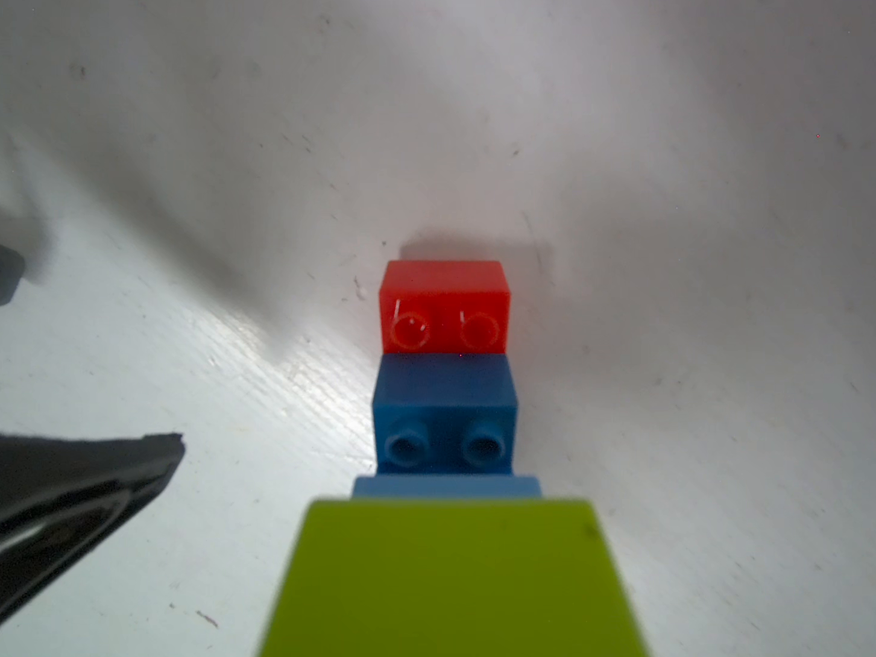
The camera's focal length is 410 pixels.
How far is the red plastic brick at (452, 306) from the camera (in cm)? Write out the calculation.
Real span ≈ 3.0 cm
Edges: (380, 306), (509, 307)
Apparent span = √((509 − 380)² + (307 − 306)²) = 129 px
Distance from the camera = focal length × real span / apparent span = 410 × 3.0 / 129 = 9.5 cm
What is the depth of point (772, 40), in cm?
10.2
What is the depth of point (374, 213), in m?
0.110
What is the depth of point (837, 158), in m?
0.110
